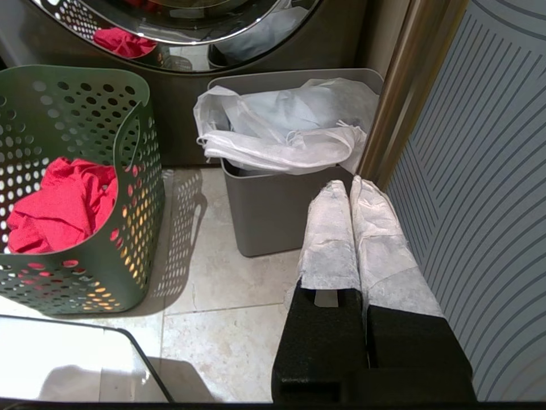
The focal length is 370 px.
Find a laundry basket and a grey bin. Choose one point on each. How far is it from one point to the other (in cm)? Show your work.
Laundry basket: at (42, 113), depth ~ 69.8 cm
Grey bin: at (269, 198), depth ~ 64.0 cm
Offset across the image ~ 47.3 cm
Depth offset = 69.8 - 64.0 = 5.8 cm
Straight-line distance = sqrt(offset across the image**2 + depth offset**2) = sqrt(47.3**2 + 5.8**2) = 47.7 cm
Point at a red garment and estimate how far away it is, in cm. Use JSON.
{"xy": [120, 41], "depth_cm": 65.3}
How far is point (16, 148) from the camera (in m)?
0.67
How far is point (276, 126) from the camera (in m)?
0.62
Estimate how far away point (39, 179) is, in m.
0.73
